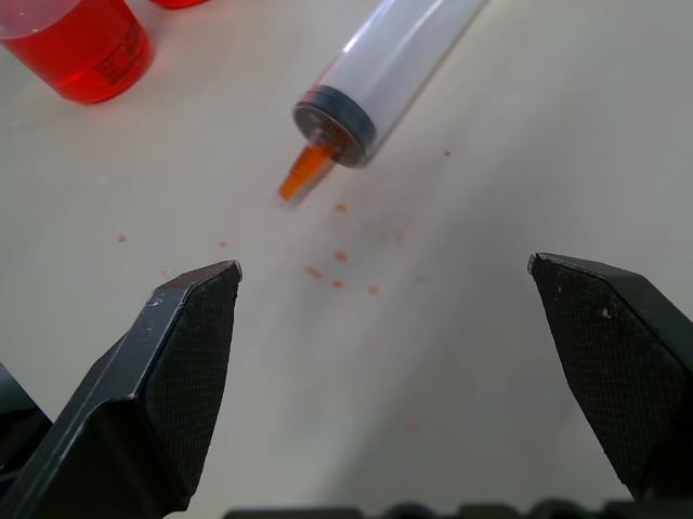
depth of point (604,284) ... 7.5 centimeters
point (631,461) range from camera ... 6.8 centimeters
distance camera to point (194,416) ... 7.2 centimeters
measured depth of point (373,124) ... 17.3 centimeters
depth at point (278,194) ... 19.7 centimeters
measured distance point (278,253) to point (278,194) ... 3.1 centimeters
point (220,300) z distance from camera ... 8.9 centimeters
